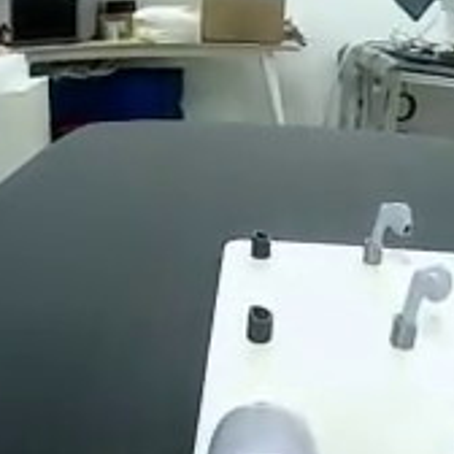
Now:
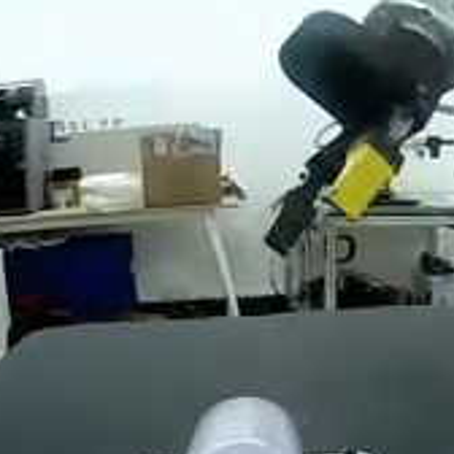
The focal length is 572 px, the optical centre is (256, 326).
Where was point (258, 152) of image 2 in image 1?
[322, 3]
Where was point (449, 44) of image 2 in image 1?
out of view
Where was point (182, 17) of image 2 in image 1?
out of view
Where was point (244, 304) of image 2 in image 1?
hidden
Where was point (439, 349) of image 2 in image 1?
out of view
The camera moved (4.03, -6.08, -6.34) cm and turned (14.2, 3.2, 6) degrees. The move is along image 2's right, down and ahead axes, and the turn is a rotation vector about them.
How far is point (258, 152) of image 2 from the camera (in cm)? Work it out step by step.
In image 1: (322, 3)
Lens distortion: too large to triangulate
Estimated depth ≈ 302.9 cm
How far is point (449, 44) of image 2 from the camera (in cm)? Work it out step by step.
In image 1: out of view, so can't triangulate
Estimated depth ≈ 38.8 cm
